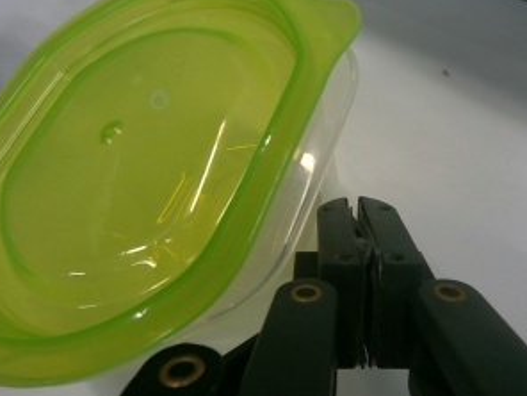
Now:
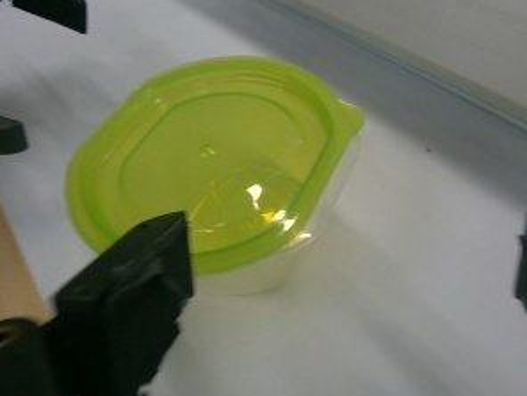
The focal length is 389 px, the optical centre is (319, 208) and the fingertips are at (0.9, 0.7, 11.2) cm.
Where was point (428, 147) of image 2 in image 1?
[444, 69]
